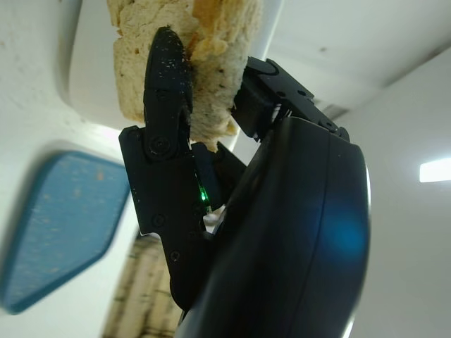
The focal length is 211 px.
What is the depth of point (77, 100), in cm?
18.8
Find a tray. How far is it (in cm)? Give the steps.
Location: (60, 225)
Edge pixels: (35, 302), (93, 156)
Apparent span = sqrt((93 - 35)^2 + (302 - 156)^2) = 157 px
Actual span: about 16.9 cm
Depth = focal length * actual span / apparent span = 211 * 16.9 / 157 = 22.7 cm
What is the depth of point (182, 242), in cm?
7.2
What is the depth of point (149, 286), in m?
2.83
